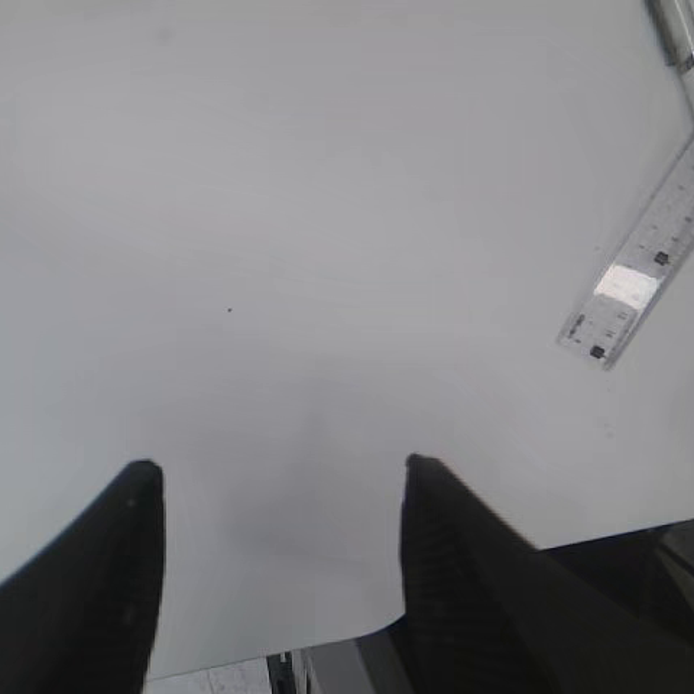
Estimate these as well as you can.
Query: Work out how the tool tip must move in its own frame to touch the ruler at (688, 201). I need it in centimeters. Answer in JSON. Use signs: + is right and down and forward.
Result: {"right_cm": 18.6, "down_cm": -0.8, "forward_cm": 22.3}
